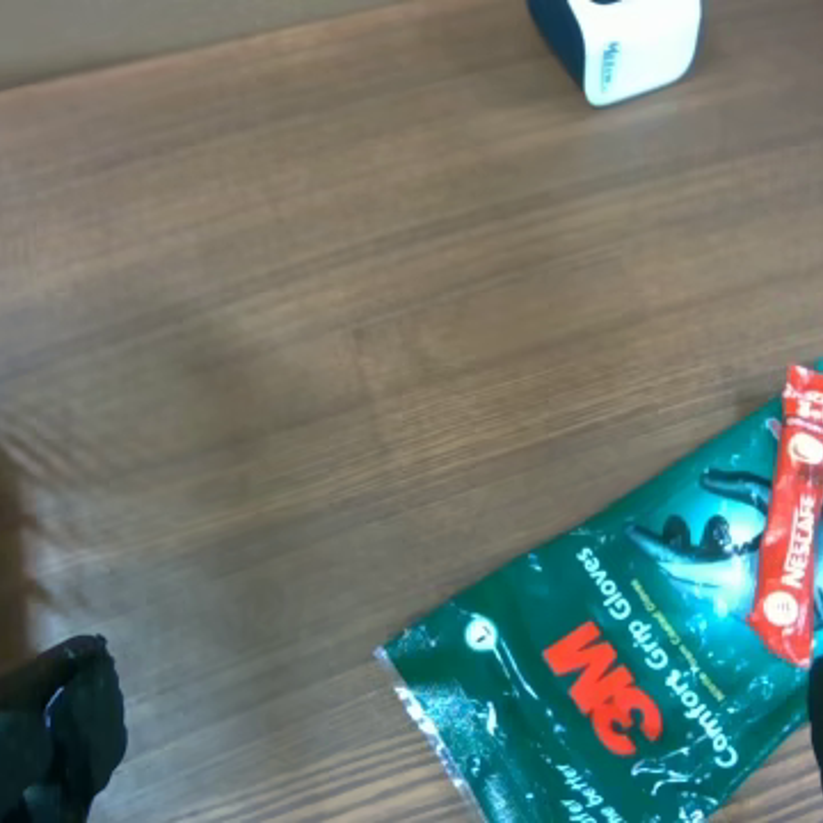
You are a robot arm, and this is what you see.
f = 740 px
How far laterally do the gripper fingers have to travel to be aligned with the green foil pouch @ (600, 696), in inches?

right 2.2

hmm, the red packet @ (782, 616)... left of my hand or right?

right

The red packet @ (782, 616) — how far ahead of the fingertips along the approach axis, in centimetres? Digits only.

19.6

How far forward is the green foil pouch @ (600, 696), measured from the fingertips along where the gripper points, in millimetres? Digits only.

169

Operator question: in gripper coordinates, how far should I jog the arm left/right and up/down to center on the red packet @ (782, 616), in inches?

right 5.6, down 6.4

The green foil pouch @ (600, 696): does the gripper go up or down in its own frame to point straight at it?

down

